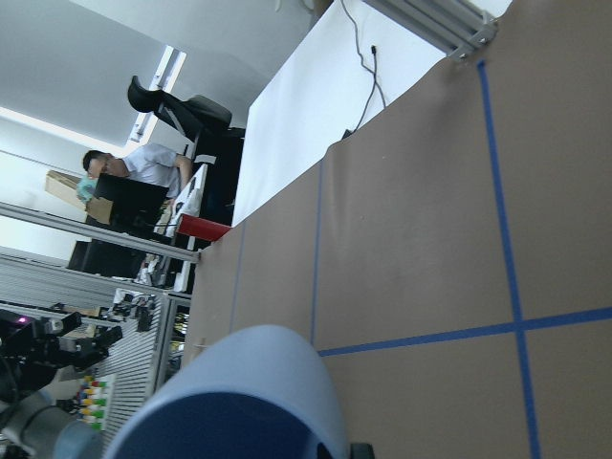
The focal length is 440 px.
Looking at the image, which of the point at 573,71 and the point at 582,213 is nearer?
the point at 582,213

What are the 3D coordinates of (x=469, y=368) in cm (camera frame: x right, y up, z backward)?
(17.7, -15.3, -47.9)

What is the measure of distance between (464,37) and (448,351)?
0.399m

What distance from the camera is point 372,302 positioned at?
65.3 centimetres

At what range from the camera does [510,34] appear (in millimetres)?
551

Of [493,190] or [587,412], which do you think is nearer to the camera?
[587,412]

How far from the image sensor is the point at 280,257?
973 millimetres

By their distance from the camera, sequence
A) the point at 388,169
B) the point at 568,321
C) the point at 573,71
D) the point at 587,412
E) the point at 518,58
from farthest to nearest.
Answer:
the point at 388,169, the point at 518,58, the point at 573,71, the point at 568,321, the point at 587,412

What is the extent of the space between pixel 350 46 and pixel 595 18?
76.3 centimetres

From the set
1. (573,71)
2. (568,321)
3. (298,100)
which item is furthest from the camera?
(298,100)

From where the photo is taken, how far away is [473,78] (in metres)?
0.587

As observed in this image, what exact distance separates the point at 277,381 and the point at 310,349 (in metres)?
0.041

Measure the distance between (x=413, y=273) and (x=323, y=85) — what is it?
0.796 metres

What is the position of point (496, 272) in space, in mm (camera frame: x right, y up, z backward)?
(208, -48, -480)

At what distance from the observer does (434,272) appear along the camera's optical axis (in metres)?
0.559

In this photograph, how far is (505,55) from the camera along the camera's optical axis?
21.59 inches

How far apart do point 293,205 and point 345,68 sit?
1.374 feet

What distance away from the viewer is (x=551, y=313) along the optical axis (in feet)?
1.367

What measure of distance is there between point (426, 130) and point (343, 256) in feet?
0.809

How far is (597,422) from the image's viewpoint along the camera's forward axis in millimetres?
358

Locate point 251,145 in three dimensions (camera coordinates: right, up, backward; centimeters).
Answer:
(-20.4, 31.0, -166.2)

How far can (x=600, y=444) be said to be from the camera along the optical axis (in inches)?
13.87
